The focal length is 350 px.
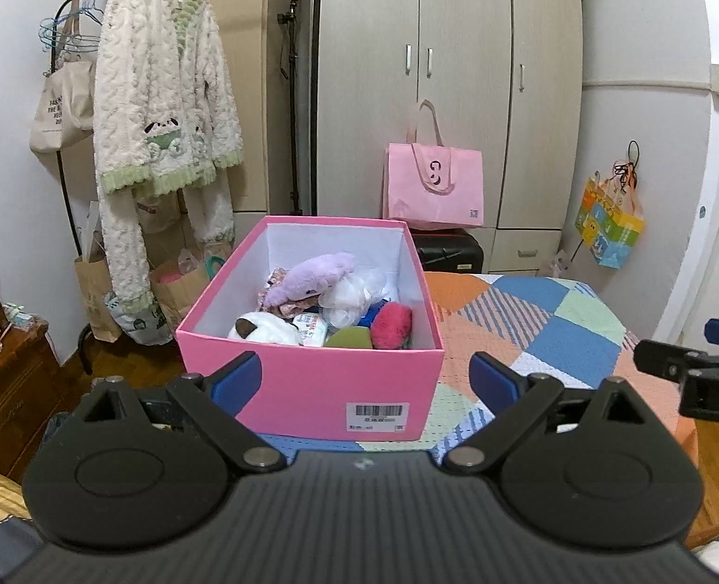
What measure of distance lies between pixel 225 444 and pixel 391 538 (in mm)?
41

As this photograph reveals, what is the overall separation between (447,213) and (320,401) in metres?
0.919

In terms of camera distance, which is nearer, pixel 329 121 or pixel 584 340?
pixel 584 340

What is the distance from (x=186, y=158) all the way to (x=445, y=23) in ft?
3.064

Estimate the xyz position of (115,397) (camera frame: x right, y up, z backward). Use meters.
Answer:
(-0.069, -0.031, -0.077)

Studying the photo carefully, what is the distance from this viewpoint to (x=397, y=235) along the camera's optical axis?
0.494m

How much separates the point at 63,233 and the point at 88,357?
556 millimetres

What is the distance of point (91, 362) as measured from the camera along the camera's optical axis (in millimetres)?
1190

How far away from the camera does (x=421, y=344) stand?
323mm

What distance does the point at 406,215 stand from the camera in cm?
105.9

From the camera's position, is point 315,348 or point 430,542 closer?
point 430,542

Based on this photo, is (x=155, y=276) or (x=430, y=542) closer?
(x=430, y=542)

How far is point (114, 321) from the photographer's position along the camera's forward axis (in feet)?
3.602

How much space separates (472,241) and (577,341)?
72.5 centimetres

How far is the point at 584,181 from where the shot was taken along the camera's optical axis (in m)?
1.134

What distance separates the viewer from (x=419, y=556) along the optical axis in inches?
1.41

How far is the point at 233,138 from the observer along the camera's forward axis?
39.18 inches

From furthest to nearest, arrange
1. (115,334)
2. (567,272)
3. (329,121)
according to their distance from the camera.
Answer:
(567,272) > (115,334) > (329,121)

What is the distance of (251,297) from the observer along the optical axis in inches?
17.28

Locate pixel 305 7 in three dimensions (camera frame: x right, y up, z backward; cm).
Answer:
(-21.3, 110.0, -100.5)

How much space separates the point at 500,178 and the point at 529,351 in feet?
3.175

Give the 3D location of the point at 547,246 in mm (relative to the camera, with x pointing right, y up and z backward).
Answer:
(820, 191, -1352)

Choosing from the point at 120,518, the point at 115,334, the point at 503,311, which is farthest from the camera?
the point at 115,334
